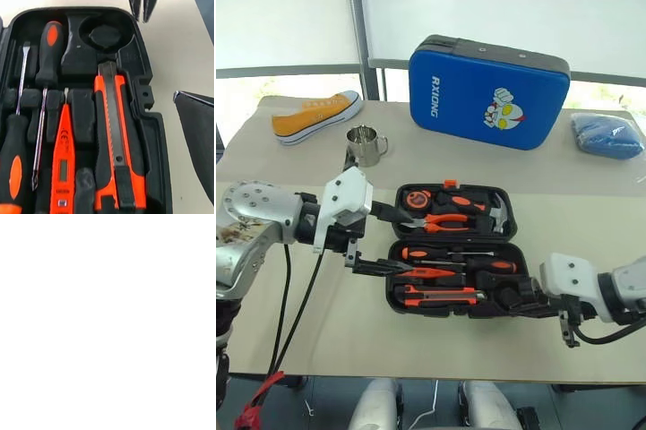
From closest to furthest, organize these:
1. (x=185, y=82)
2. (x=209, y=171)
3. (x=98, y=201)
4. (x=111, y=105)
(x=209, y=171) < (x=98, y=201) < (x=111, y=105) < (x=185, y=82)

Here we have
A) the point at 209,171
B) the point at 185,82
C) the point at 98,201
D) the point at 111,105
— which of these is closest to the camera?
the point at 209,171

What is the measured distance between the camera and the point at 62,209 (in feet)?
0.628

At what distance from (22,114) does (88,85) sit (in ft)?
0.239

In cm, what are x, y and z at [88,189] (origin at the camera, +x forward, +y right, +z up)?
(20.4, -1.4, -6.1)

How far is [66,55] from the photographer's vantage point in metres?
0.269

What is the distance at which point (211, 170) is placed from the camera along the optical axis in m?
0.087

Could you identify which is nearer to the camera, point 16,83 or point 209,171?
point 209,171

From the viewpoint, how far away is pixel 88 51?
0.901ft

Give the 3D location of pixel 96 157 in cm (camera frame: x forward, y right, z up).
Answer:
(22.4, -0.9, -4.1)

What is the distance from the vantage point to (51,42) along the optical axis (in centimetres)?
27.4

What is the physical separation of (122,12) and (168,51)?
67 mm

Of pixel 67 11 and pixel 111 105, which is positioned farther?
pixel 67 11

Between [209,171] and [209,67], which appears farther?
[209,67]

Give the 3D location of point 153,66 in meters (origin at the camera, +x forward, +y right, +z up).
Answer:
(0.301, 0.049, 0.045)

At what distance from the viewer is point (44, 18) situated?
0.999 ft

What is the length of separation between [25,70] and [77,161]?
10.6 cm

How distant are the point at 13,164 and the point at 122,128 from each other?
0.093m

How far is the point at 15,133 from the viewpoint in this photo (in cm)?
21.9

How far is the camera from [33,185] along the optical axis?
0.202 meters

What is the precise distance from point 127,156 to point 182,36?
18.0 cm

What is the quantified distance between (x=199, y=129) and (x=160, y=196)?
0.122 metres

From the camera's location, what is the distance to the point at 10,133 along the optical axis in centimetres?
21.9
